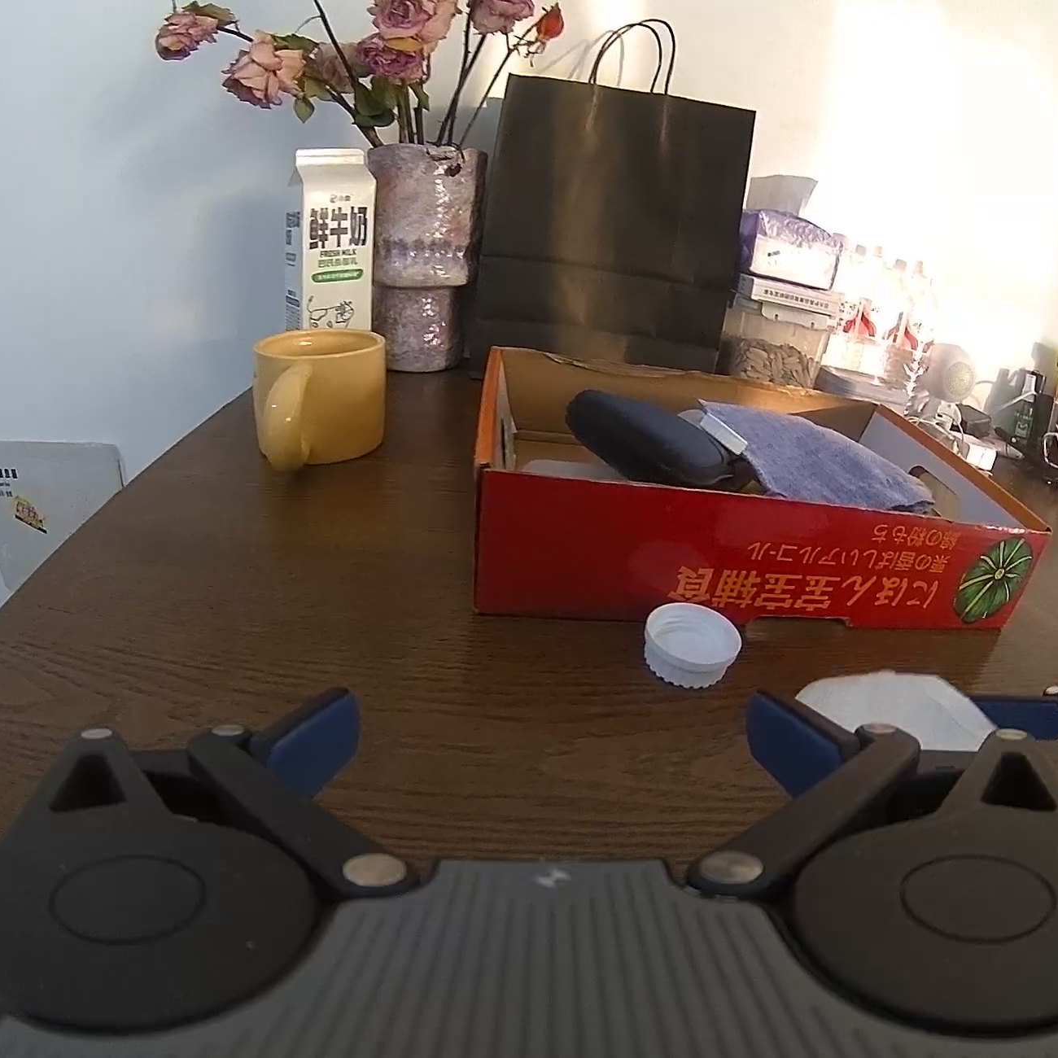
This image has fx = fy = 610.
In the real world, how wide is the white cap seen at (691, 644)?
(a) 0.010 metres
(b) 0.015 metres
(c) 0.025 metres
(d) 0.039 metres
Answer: (d)
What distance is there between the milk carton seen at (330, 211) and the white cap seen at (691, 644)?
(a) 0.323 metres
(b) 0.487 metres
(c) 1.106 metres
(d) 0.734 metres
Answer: (b)
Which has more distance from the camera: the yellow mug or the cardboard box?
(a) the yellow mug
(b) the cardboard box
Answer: (a)
